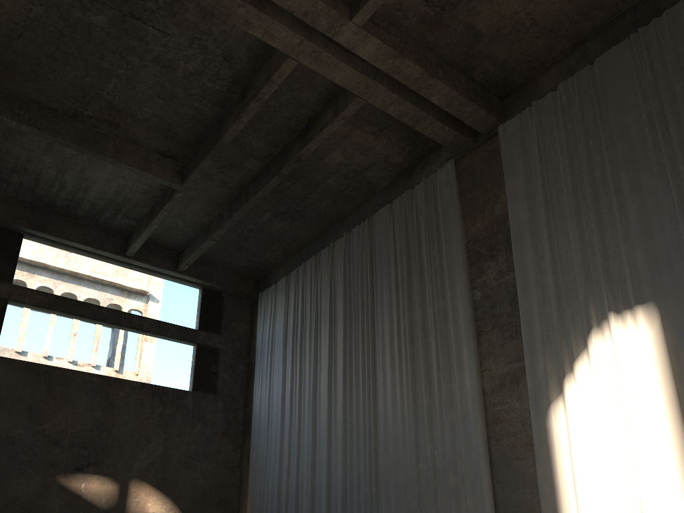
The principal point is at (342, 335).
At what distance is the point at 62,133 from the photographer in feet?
37.0

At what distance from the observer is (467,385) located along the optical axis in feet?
32.5

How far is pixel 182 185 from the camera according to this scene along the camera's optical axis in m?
12.6

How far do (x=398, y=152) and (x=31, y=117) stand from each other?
7167 millimetres

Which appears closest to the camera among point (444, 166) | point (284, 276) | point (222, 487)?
point (444, 166)

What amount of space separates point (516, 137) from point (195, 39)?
5.72 meters

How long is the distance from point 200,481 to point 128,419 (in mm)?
2414

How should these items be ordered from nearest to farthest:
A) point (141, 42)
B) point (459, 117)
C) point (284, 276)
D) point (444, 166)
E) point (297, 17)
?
1. point (297, 17)
2. point (141, 42)
3. point (459, 117)
4. point (444, 166)
5. point (284, 276)

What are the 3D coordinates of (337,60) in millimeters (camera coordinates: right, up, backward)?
(-70, 4457, -9498)

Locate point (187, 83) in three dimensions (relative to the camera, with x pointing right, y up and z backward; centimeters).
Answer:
(-281, 458, -1066)

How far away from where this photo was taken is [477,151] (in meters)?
11.3

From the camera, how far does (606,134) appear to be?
8.83 m

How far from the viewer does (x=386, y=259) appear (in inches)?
495

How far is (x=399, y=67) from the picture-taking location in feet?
31.6

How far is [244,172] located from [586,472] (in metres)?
9.27

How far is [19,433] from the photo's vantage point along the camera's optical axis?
12962 mm

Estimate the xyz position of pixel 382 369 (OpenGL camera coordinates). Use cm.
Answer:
(81, -68, -1182)

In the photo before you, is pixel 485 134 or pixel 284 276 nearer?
pixel 485 134

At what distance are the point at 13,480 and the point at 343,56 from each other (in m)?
10.9

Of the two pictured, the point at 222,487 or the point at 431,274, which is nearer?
the point at 431,274

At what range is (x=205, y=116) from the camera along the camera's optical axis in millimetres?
11433

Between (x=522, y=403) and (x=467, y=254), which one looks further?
(x=467, y=254)

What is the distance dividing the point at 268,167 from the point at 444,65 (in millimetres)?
4348
